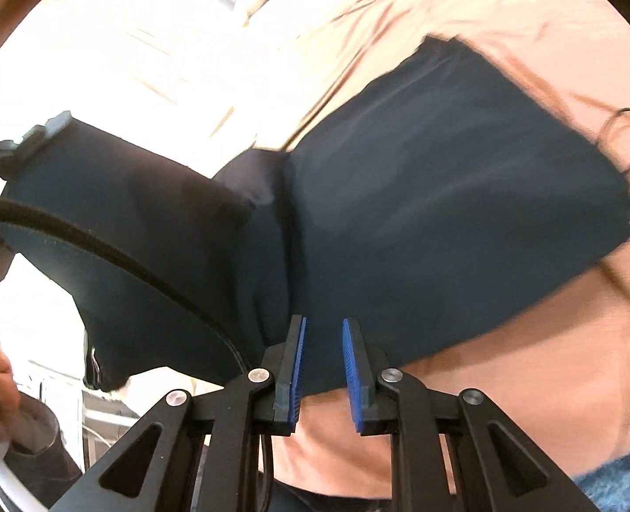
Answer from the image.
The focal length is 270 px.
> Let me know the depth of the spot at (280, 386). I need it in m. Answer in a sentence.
The distance from the camera to the spot at (280, 386) is 0.079 m.
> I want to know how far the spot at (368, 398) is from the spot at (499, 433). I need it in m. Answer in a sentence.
Taking depth into account, the spot at (368, 398) and the spot at (499, 433) are 0.043 m apart.
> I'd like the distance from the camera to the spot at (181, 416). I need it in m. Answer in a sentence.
The image puts the spot at (181, 416) at a depth of 0.062 m.
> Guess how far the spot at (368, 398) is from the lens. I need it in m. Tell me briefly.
The depth of the spot at (368, 398) is 0.073 m.
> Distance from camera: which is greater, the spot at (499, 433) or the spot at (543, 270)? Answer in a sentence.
In this photo, of the spot at (499, 433) and the spot at (543, 270), the more distant one is the spot at (543, 270).
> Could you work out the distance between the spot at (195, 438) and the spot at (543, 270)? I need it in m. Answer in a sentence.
The distance of the spot at (195, 438) from the spot at (543, 270) is about 0.169 m.
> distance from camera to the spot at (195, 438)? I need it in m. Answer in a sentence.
Relative to the camera, the spot at (195, 438) sits at a depth of 0.064 m.
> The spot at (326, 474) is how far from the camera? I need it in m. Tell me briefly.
The depth of the spot at (326, 474) is 0.139 m.
